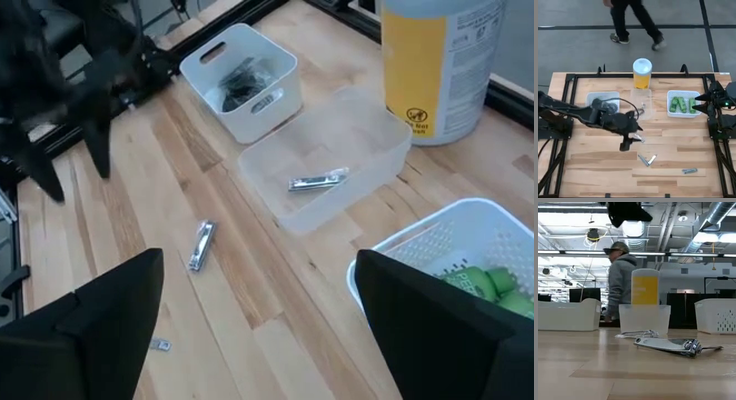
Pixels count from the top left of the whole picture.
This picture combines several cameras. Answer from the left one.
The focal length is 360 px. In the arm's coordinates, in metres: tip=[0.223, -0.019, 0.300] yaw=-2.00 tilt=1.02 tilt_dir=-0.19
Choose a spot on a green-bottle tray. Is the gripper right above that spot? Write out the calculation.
Green-bottle tray: at (472, 277)
Going straight down, the gripper lands at: (355, 395)
Error right in the image ≈ 0.126 m
Error up in the image ≈ 0.088 m
Image right, in the arm's axes = (cos(yaw), sin(yaw)) = (cos(-2.00), sin(-2.00)) = (-0.416, -0.909)
Image up, in the arm's axes = (-sin(yaw), cos(yaw)) = (0.909, -0.416)
Move = error right * image right + error up * image up = 0.126 * (-0.416, -0.909) + 0.088 * (0.909, -0.416) = (0.028, -0.151) m
Goal = tip + move = (0.223, -0.019) + (0.028, -0.151) = (0.251, -0.170) m
Length of the move = sqrt(0.028^2 + (-0.151)^2) = 0.154 m
Lined up (within 0.02 m)? 0.154 >= 0.02, so no
